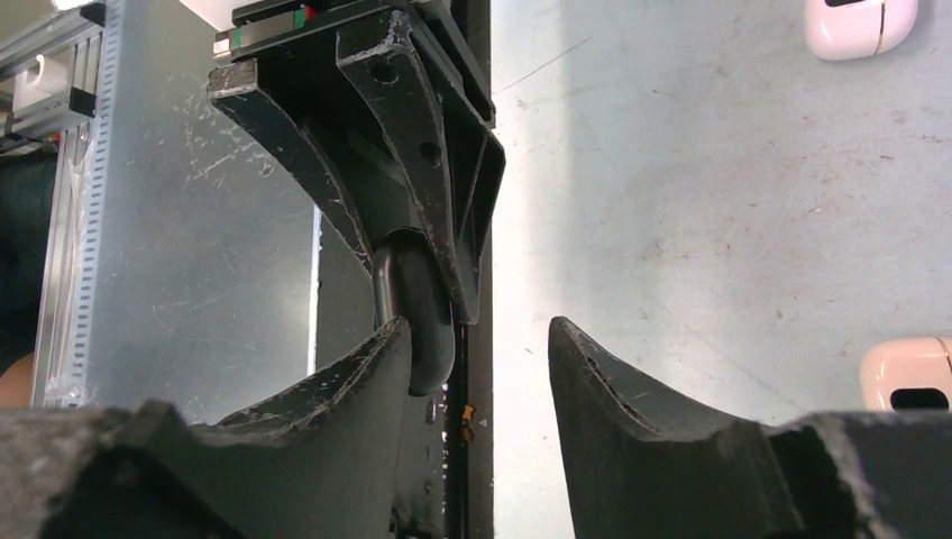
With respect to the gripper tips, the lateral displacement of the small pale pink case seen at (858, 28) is 19 centimetres right.
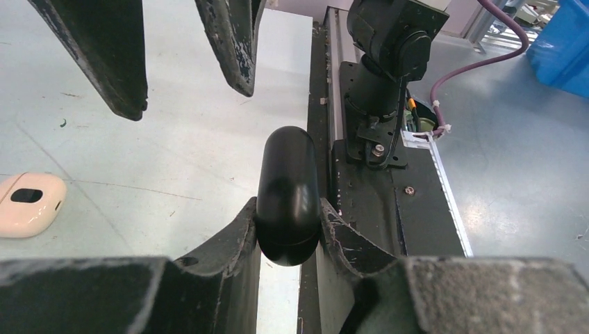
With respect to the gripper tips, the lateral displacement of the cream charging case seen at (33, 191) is 20 centimetres left.
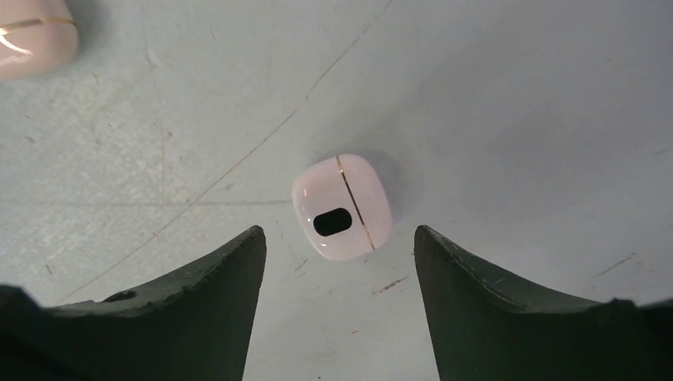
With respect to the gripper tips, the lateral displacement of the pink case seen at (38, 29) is 12 centimetres left.
